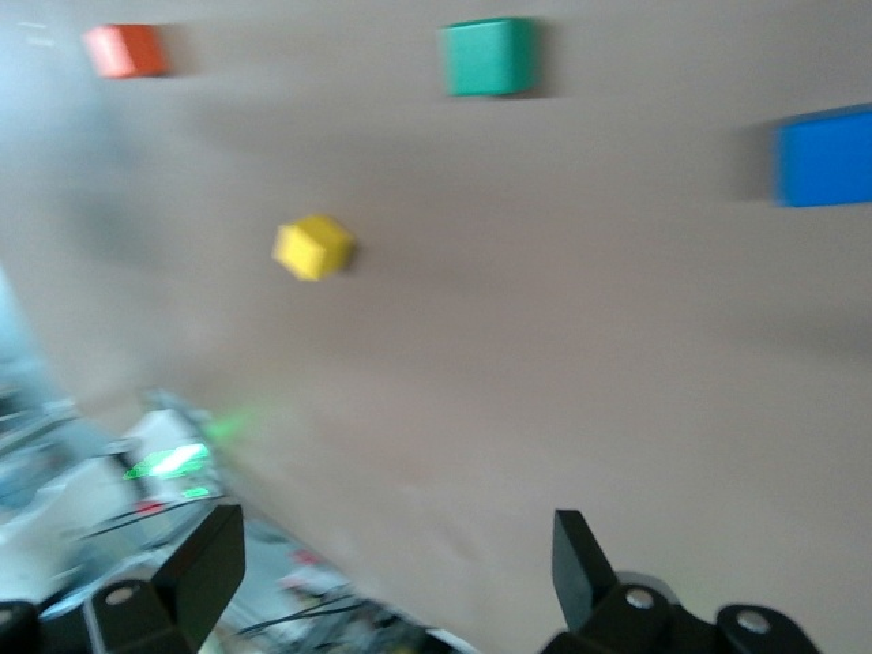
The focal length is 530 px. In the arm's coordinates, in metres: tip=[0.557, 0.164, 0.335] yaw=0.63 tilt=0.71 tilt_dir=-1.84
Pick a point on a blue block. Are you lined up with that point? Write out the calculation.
Blue block: pixel (823, 156)
Going straight down, the gripper lands at: (666, 221)
Error right in the image ≈ 0.083 m
Error up in the image ≈ 0.068 m
Image right, in the arm's axes = (cos(yaw), sin(yaw)) = (cos(0.63), sin(0.63)) = (0.808, 0.589)
Image up, in the arm's axes = (-sin(yaw), cos(yaw)) = (-0.589, 0.808)
Move = error right × image right + error up × image up = 0.083 × (0.808, 0.589) + 0.068 × (-0.589, 0.808) = (0.027, 0.104) m
Target = tip + move = (0.557, 0.164) + (0.027, 0.104) = (0.584, 0.268) m
Length of the move = √(0.027² + 0.104²) = 0.107 m
Lined up (within 0.02 m)? 0.107 ≥ 0.02, so no
